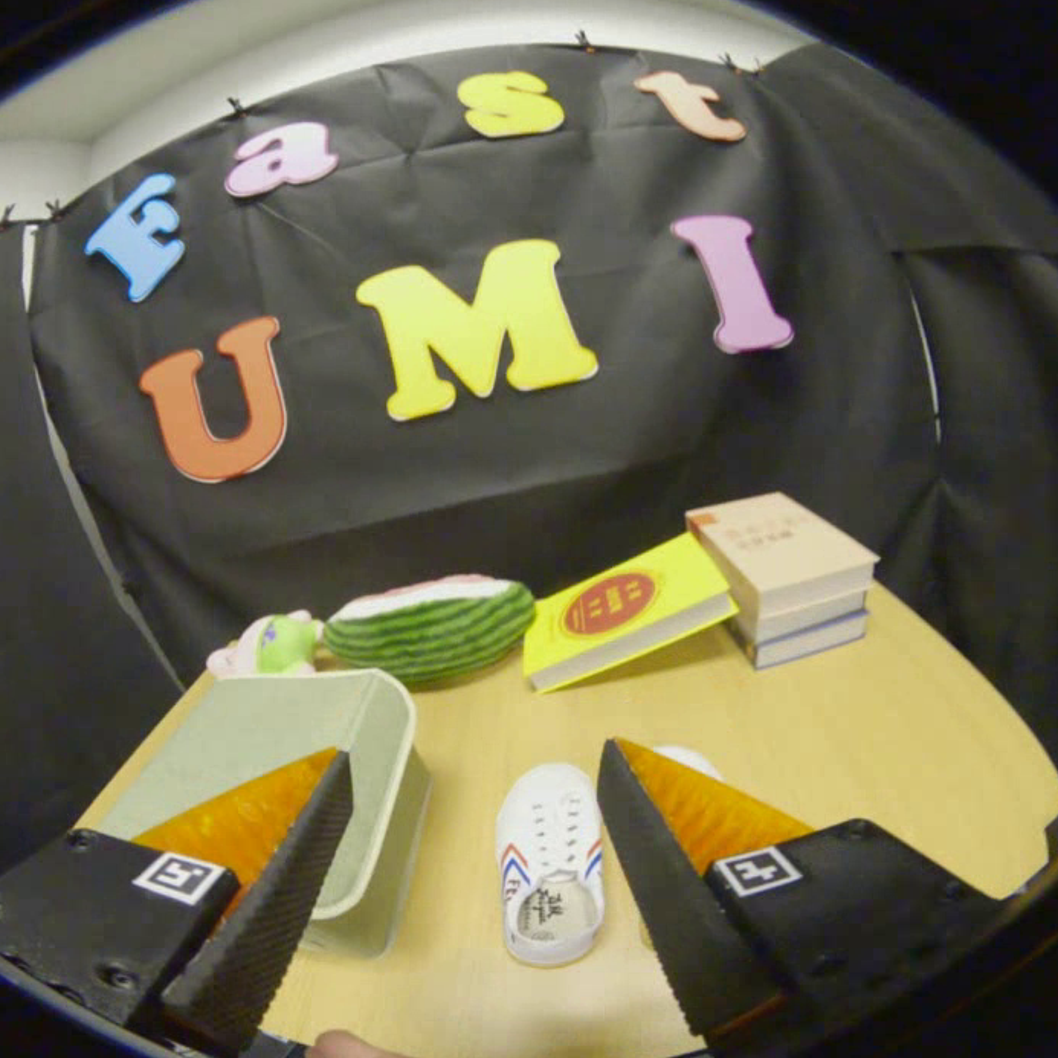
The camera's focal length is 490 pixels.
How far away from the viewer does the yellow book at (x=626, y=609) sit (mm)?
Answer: Approximately 592 millimetres
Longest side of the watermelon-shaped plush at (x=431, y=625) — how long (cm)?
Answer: Approximately 29.2 centimetres
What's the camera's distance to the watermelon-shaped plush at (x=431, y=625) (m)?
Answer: Approximately 0.610 metres
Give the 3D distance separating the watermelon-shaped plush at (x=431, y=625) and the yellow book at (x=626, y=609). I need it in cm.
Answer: Approximately 24.6 centimetres
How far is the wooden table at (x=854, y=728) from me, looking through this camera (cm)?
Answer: Approximately 35.8 centimetres
